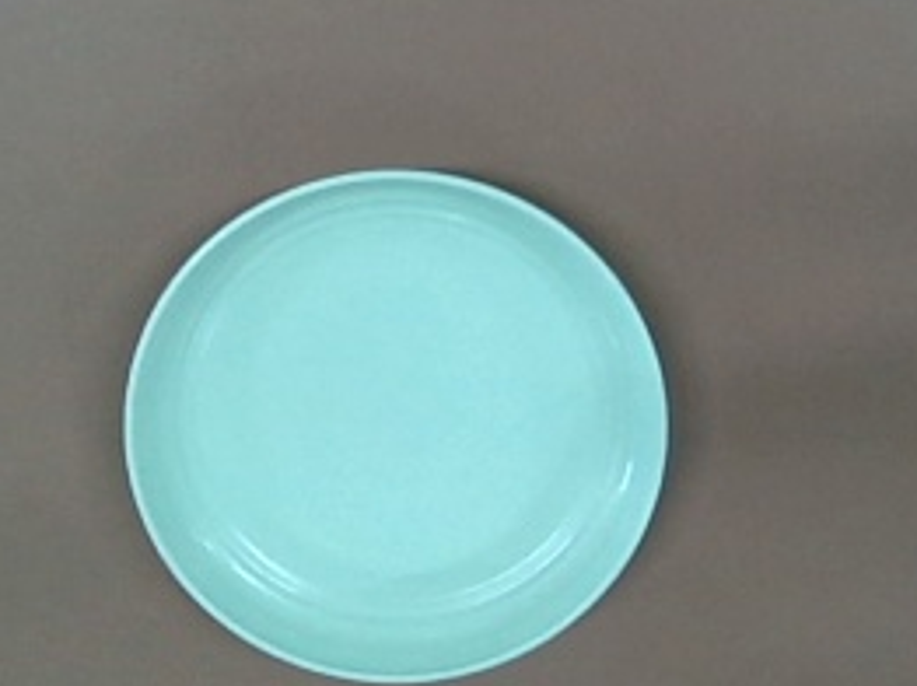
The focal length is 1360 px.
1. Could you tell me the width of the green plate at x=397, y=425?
7.8 inches
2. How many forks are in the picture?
There are no forks in the picture.
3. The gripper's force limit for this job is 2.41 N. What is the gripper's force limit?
The gripper's force limit is 2.41 N.
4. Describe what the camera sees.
A round, glossy turquoise plate with a paler rim lies on a plain grey-brown surface. The plate is empty, and light reflects off its curved inner edge. Nothing else is in view.
